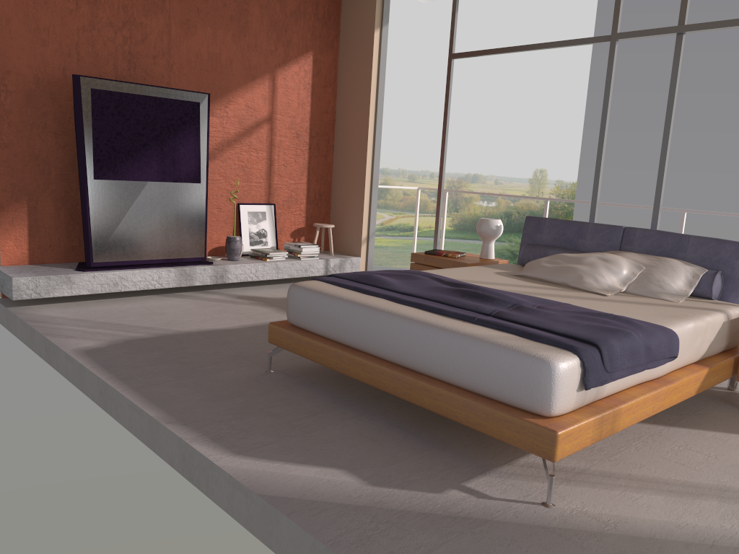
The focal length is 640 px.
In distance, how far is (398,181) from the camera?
23930 mm

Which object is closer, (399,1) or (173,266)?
(173,266)

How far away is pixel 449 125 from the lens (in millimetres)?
23691

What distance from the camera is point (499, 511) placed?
242cm

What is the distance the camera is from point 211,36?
6222 mm

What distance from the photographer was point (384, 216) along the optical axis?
2412cm

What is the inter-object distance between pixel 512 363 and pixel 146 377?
213 cm

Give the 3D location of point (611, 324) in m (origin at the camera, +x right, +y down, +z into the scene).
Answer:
(1.13, 0.22, 3.00)

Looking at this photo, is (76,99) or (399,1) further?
(399,1)

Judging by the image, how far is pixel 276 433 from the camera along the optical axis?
2994mm

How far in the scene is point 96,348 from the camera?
414cm

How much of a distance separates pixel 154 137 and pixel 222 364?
2577 millimetres

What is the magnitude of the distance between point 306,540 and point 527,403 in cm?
101

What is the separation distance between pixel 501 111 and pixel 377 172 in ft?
58.8

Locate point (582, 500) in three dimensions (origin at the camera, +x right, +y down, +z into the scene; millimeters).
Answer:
(844, 890, 2542)

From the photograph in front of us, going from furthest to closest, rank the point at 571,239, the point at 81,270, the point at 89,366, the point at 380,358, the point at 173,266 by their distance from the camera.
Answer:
1. the point at 173,266
2. the point at 81,270
3. the point at 571,239
4. the point at 89,366
5. the point at 380,358

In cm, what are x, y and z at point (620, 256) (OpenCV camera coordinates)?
(168, -14, 430)

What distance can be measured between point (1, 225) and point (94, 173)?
2.86 feet

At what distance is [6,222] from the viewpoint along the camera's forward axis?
5.29m

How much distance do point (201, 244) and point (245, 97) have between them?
65.8 inches

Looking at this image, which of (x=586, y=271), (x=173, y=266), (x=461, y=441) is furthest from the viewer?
(x=173, y=266)

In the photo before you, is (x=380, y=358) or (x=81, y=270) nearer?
(x=380, y=358)

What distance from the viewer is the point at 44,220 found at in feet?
18.0
